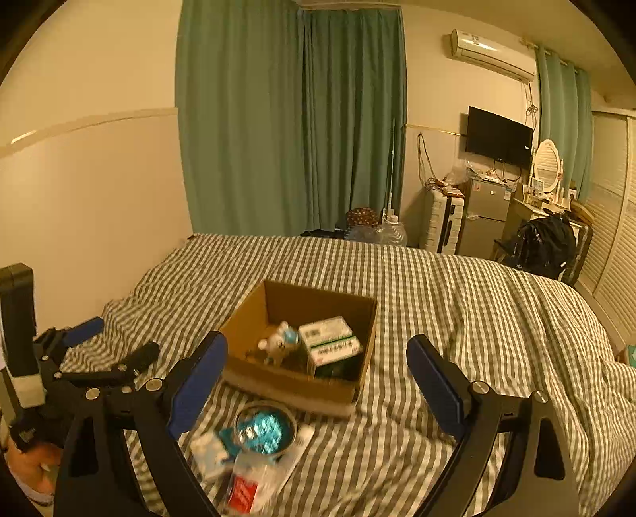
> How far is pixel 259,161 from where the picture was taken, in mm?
Somewhere near 1380 mm.
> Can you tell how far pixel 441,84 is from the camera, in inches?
The depth is 61.2 in.
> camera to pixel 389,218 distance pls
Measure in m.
I'd say 1.767 m.
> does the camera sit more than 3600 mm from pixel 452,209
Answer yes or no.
no
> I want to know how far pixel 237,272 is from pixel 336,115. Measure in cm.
Best guess: 200.3 cm.
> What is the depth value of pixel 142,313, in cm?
Its depth is about 47.5 cm.
